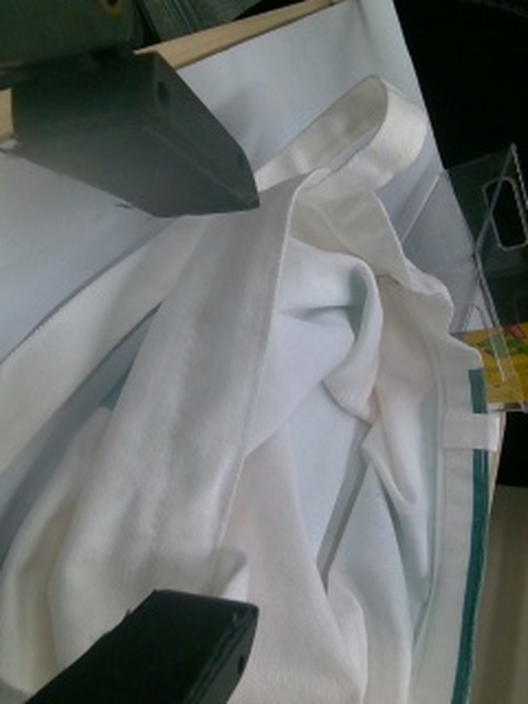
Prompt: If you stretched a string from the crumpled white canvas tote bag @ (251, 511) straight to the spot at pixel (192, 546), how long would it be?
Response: 3.9 centimeters.

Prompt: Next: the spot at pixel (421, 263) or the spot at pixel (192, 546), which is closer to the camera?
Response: The spot at pixel (192, 546).

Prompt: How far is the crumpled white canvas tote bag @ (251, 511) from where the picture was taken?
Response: 18.7 centimeters.

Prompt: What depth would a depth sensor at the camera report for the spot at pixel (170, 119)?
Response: 6.6 centimeters.

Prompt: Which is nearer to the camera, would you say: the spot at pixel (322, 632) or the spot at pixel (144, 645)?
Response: The spot at pixel (144, 645).

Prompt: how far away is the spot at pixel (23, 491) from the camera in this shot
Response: 15.7 centimeters.

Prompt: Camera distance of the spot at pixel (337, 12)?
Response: 39.2 centimeters.

